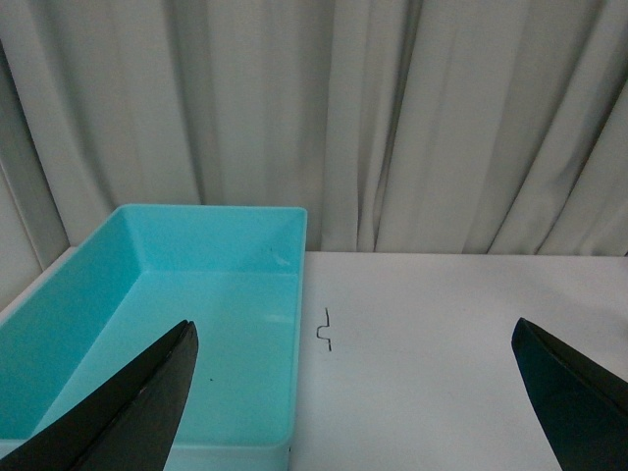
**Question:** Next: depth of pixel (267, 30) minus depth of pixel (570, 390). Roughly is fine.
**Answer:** roughly 35 centimetres

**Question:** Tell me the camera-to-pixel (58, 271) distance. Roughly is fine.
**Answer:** roughly 38 centimetres

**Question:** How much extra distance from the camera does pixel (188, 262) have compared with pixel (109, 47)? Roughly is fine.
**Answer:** roughly 10 centimetres

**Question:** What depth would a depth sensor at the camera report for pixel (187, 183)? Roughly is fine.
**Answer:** roughly 53 centimetres

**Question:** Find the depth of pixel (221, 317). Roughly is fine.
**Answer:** roughly 48 centimetres

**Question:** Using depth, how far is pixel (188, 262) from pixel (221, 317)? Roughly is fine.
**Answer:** roughly 11 centimetres

